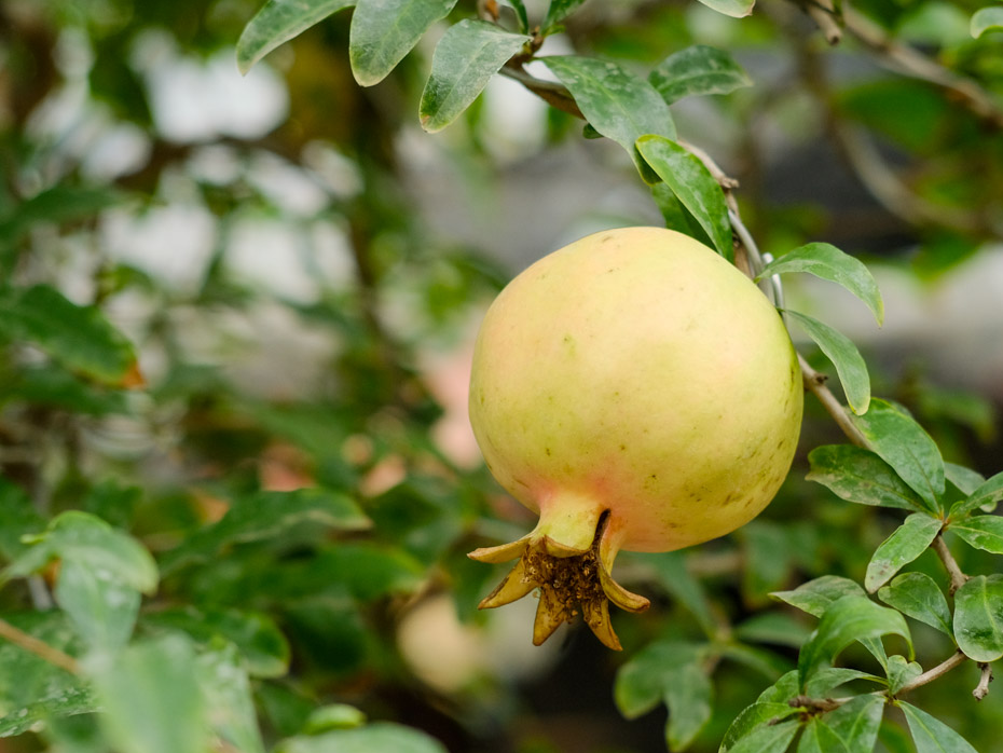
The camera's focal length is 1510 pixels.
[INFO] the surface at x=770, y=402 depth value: 12.7in
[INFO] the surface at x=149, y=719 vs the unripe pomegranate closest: the surface at x=149, y=719
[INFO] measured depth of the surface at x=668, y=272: 12.4in
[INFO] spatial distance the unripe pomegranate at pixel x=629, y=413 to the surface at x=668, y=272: 1.2in
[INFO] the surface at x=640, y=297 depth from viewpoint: 12.2in
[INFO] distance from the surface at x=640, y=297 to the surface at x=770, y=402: 1.5in
